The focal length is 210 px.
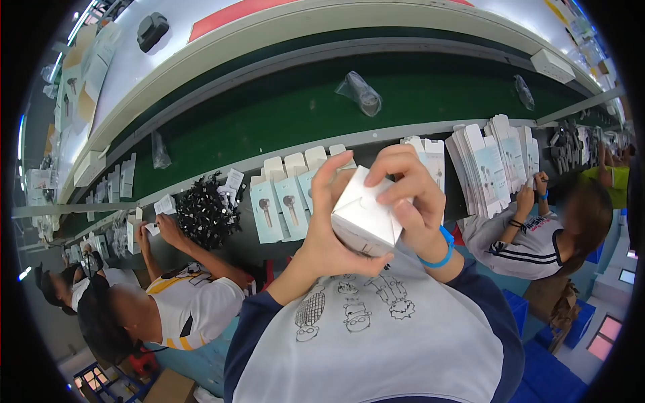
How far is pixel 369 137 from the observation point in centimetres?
61.2

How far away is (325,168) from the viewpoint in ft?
0.595

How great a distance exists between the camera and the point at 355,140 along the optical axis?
0.612 metres

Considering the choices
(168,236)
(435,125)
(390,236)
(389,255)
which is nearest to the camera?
(390,236)

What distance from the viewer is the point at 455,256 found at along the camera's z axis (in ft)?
0.968

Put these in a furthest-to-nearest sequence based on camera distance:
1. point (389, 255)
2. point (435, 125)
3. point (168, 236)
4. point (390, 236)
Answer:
point (435, 125) → point (168, 236) → point (389, 255) → point (390, 236)

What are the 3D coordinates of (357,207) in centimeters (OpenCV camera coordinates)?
(2.4, 0.3, 17.5)

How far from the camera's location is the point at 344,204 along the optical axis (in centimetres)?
17.6

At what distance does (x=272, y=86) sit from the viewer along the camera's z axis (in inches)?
23.96

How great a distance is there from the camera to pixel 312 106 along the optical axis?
24.61 inches

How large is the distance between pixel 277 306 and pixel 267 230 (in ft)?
0.875

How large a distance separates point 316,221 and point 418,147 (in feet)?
1.379

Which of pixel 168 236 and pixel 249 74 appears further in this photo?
pixel 249 74

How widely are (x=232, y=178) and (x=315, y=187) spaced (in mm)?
562

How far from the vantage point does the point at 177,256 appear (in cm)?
75.7

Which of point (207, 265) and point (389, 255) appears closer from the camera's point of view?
point (389, 255)

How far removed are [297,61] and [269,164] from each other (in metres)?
0.402

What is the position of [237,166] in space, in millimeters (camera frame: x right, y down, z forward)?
(-311, -125, 647)

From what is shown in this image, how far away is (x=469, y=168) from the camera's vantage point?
0.503m

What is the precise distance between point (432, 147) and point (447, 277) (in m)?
0.361

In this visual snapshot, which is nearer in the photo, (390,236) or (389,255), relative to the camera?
(390,236)

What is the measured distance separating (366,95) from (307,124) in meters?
0.210

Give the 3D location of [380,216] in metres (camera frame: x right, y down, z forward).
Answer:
(0.044, 0.011, 0.171)
